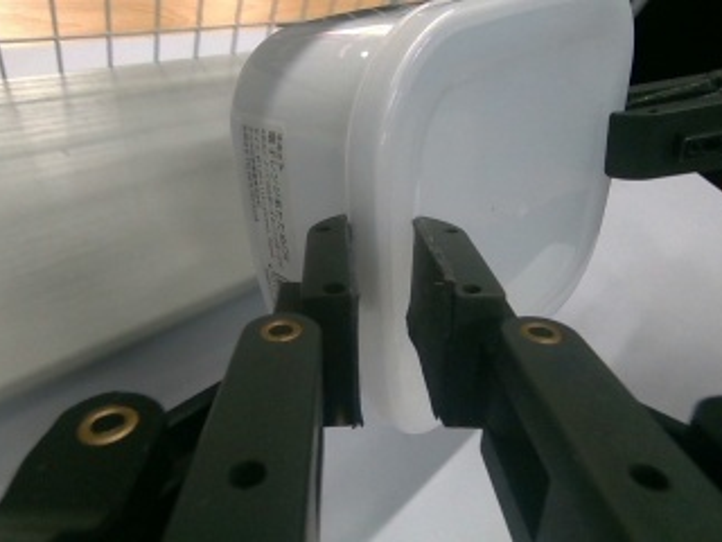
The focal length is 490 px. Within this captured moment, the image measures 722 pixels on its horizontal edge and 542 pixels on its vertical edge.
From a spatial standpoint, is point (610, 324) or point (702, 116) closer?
point (702, 116)

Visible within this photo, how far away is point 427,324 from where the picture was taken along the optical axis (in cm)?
9.3

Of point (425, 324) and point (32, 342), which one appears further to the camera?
point (32, 342)

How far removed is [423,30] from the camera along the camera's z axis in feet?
0.347

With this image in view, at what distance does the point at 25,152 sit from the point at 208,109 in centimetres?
9.2

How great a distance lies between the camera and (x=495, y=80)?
0.457 ft

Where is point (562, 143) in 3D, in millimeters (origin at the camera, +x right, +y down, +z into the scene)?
(72, -45, 175)

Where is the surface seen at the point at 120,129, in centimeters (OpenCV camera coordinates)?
(-11.6, -6.8, 23.3)

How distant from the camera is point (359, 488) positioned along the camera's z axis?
0.184 metres

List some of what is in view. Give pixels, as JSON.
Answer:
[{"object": "container", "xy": [459, 170]}]

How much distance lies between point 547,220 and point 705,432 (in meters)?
0.136

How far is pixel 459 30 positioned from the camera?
111mm

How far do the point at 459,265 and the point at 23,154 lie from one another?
0.672 feet

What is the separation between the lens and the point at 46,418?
0.530 ft

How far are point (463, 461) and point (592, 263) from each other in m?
0.181

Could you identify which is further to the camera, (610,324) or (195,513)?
(610,324)

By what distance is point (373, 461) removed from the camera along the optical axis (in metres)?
0.192

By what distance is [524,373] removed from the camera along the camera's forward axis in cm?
6.7
